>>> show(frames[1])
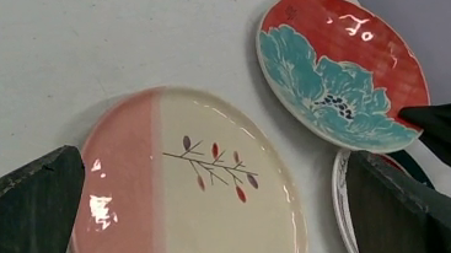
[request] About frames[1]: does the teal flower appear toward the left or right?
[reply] right
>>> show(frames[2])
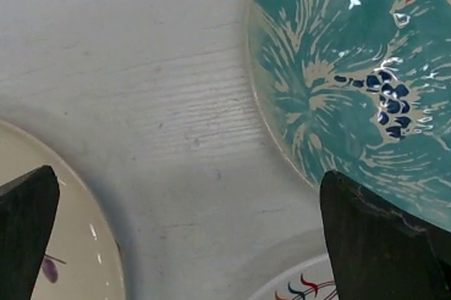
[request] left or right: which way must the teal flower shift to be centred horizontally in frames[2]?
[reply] left
